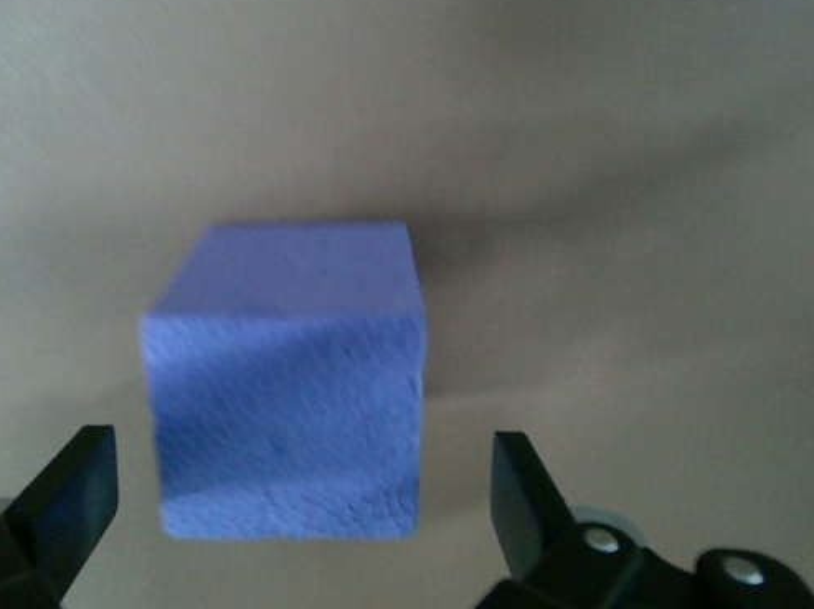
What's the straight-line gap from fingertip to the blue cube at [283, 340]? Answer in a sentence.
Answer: From the fingertips, the distance to the blue cube at [283, 340] comes to 5.3 cm.
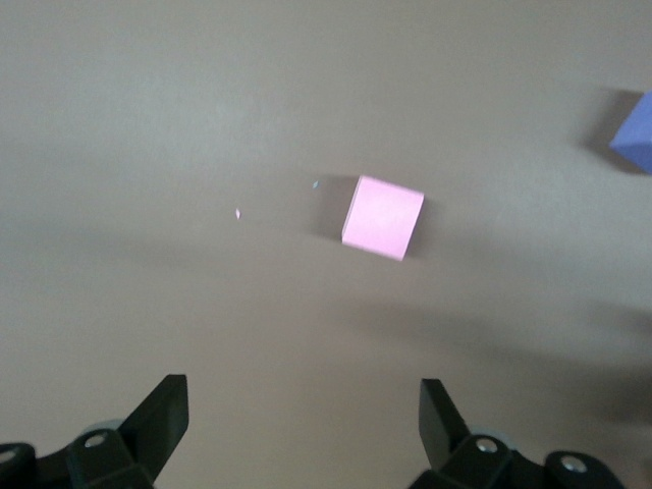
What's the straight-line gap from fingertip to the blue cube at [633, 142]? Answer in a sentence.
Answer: From the fingertips, the distance to the blue cube at [633, 142] comes to 39.8 cm.
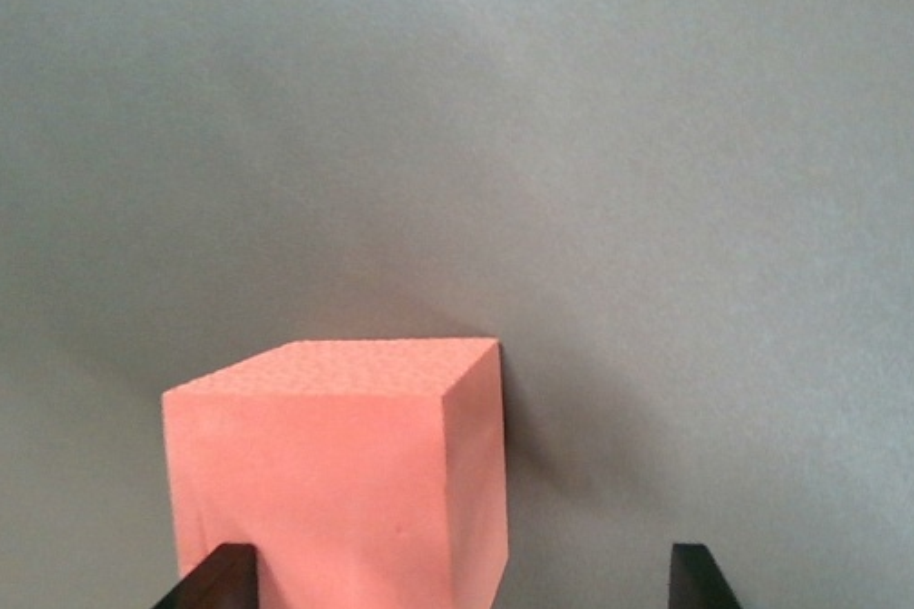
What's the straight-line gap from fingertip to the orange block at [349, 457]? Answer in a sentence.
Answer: From the fingertips, the distance to the orange block at [349, 457] comes to 4.7 cm.
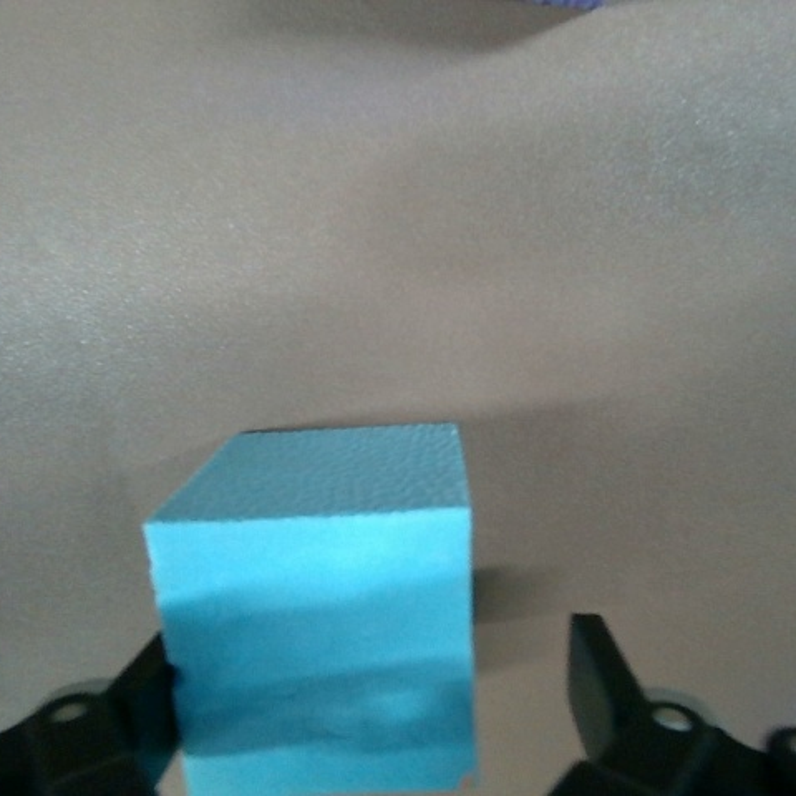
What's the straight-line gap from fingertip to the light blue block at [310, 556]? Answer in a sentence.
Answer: From the fingertips, the distance to the light blue block at [310, 556] comes to 6.1 cm.
